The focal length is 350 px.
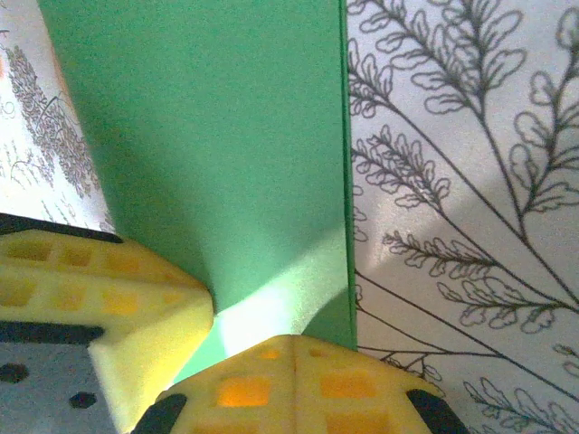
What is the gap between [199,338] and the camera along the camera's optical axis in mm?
110

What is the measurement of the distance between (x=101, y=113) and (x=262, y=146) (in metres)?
0.074

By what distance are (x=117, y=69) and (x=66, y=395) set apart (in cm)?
8.5

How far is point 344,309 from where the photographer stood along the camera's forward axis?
0.075m

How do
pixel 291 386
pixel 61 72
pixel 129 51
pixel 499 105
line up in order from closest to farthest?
pixel 499 105 < pixel 291 386 < pixel 129 51 < pixel 61 72

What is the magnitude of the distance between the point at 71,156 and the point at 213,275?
0.101 meters

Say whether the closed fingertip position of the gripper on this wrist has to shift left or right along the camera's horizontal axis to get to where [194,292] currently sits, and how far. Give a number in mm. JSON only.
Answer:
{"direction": "left", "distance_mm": 31}

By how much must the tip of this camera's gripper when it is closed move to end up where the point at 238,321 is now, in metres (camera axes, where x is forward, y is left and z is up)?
(0.013, 0.017, 0.004)

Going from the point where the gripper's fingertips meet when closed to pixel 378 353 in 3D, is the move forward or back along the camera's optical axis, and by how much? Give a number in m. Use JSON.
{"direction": "back", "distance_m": 0.020}

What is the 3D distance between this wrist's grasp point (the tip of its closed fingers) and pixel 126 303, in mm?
49

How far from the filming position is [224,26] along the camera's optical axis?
68 mm

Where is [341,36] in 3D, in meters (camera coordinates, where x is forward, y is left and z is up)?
(0.053, -0.008, 0.027)

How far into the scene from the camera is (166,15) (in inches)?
3.05

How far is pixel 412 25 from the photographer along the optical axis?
0.153 feet

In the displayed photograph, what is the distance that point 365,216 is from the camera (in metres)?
0.063

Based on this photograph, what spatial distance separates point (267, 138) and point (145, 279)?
62 millimetres

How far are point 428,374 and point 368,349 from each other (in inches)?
0.51

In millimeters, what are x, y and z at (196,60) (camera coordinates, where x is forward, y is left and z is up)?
(76, 21, 34)

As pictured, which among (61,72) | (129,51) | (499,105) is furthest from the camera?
(61,72)

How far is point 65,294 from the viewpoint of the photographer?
9.0cm

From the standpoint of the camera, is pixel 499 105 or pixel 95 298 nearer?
pixel 499 105

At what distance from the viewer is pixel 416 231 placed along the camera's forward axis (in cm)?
5.7

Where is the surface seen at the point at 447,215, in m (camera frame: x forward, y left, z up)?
(0.053, -0.023, 0.000)

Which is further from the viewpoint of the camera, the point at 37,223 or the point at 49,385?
the point at 37,223

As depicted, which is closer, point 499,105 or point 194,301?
point 499,105

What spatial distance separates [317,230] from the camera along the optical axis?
7.2 cm

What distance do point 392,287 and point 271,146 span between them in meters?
0.036
